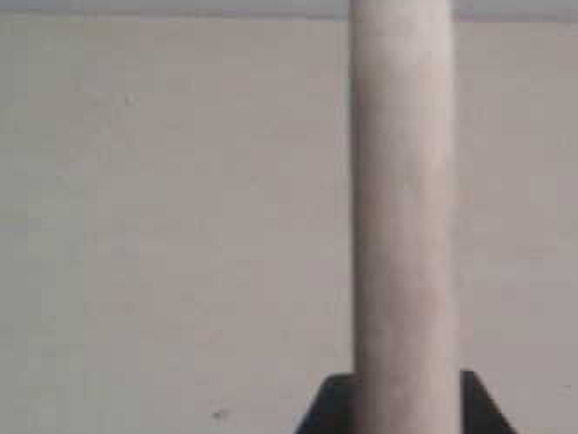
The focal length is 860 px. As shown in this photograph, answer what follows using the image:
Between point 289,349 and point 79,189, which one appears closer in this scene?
point 289,349

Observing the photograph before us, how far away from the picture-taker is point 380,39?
0.077m

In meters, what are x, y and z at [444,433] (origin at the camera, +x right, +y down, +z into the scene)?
(0.015, 0.020, 0.080)

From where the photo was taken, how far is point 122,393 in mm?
275

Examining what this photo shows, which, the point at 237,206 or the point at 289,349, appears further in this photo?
the point at 237,206

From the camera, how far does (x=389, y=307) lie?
7.8cm

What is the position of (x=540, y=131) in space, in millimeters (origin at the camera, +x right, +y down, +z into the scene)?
(102, -35, 338)

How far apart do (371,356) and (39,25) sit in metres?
0.417

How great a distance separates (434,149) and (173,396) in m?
0.209

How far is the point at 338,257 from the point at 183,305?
0.182ft

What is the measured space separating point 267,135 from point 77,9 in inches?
6.46

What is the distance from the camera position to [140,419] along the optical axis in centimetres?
26.7

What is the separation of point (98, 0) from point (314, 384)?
0.905 feet

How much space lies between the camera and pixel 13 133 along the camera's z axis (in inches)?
15.35

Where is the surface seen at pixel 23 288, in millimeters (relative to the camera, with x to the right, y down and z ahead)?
(-92, 25, 317)

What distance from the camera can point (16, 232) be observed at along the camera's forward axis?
13.38 inches

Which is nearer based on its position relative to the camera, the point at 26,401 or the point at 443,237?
the point at 443,237

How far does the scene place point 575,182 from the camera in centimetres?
31.3

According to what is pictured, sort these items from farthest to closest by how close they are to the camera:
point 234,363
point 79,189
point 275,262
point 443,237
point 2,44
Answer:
point 2,44, point 79,189, point 275,262, point 234,363, point 443,237

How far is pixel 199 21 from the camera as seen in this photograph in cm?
44.1

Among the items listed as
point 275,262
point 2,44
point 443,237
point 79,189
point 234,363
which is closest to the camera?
point 443,237

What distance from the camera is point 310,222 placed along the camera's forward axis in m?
0.319

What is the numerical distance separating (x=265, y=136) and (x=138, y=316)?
3.98 inches
